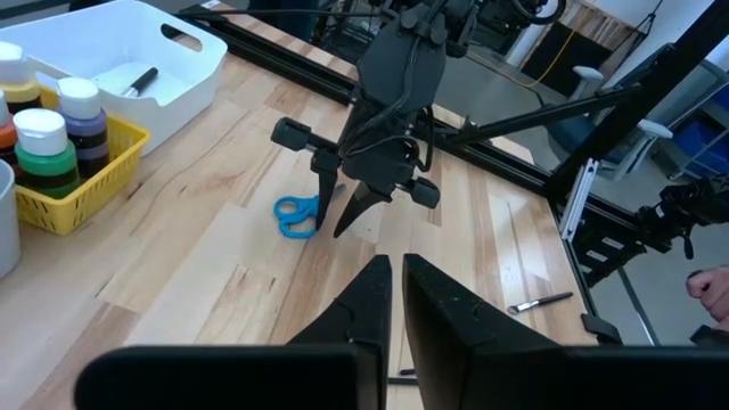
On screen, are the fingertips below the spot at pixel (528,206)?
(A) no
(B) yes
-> (B) yes
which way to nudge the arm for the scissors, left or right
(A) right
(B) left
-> (B) left
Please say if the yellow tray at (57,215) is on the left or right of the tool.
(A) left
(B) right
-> (A) left
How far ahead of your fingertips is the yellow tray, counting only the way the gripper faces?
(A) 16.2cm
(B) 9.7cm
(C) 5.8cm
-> (A) 16.2cm
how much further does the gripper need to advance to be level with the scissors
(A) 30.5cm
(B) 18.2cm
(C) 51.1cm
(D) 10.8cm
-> (A) 30.5cm
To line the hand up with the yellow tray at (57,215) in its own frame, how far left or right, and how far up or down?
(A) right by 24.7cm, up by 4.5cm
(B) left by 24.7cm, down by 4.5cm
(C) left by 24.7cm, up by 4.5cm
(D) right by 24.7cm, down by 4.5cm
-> (B) left by 24.7cm, down by 4.5cm
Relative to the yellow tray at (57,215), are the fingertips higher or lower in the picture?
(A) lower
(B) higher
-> (A) lower
